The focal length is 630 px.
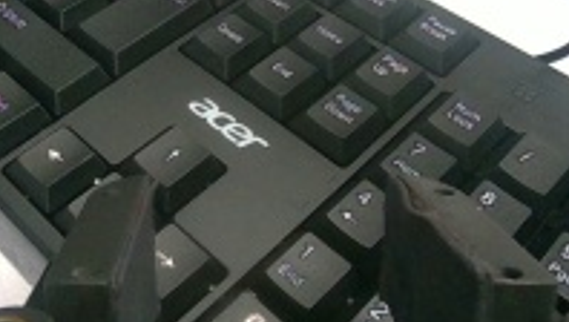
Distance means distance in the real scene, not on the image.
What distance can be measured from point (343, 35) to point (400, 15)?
0.064 feet

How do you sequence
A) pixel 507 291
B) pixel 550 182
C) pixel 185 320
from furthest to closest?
1. pixel 550 182
2. pixel 185 320
3. pixel 507 291

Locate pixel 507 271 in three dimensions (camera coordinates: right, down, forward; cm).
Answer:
(2.5, 1.3, 7.3)

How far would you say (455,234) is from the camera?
8.0 centimetres

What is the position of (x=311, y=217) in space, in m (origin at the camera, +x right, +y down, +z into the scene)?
(0.006, 0.013, 0.140)

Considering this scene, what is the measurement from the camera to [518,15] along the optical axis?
0.220m

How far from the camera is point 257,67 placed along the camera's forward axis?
0.529 ft

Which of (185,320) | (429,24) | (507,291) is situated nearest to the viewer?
(507,291)

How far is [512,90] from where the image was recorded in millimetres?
167

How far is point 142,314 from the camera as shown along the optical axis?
83 mm

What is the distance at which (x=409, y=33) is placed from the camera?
17.3 cm

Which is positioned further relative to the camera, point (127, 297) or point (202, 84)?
point (202, 84)

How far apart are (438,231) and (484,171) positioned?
7.5cm

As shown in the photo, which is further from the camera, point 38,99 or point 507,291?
point 38,99

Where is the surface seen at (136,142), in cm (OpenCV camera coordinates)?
(-3.6, -0.4, 14.8)

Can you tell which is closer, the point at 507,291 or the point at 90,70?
the point at 507,291

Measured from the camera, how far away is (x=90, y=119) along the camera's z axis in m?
0.151

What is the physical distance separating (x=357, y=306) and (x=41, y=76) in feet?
0.314

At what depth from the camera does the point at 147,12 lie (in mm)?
171

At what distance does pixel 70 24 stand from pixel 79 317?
121 mm

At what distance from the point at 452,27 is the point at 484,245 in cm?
11.1

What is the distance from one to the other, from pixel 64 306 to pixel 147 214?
23 millimetres

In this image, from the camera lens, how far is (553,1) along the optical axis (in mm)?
227
